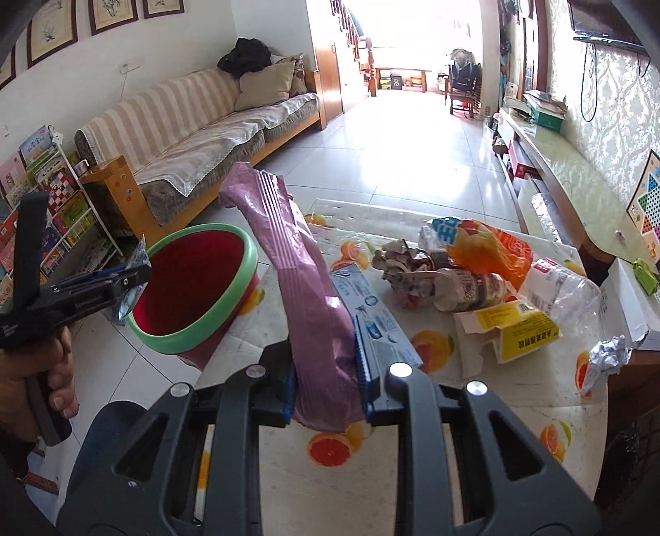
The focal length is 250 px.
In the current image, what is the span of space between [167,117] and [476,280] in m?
1.806

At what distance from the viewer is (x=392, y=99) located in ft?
9.955

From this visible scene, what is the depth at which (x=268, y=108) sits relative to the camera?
155.6 centimetres

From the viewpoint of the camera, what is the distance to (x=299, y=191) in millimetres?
1372

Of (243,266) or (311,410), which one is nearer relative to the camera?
(311,410)

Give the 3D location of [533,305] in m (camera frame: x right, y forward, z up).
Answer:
(0.220, 0.203, -0.051)

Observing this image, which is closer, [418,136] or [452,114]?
[418,136]

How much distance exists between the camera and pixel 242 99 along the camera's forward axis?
1678 mm

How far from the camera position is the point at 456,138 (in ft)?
5.959

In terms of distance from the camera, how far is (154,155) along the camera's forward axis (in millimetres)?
1218

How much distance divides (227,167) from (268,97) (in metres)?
0.895

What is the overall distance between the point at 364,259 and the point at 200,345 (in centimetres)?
25.0

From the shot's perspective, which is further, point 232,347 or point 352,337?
point 232,347

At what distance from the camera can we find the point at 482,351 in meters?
0.234

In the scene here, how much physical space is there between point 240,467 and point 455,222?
27.4cm

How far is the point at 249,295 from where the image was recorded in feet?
1.083

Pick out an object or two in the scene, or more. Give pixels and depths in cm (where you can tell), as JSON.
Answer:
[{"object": "table", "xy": [288, 474], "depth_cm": 17.2}, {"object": "clear plastic bottle", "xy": [565, 288]}, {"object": "yellow box", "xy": [519, 329], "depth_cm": 19.6}, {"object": "bin", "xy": [243, 284], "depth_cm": 30.5}, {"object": "long purple wrapper", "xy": [296, 288], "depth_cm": 9.1}, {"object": "orange bag", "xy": [483, 247], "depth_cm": 22.5}]

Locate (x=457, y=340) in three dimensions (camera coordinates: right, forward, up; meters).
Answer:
(0.147, 0.251, -0.094)
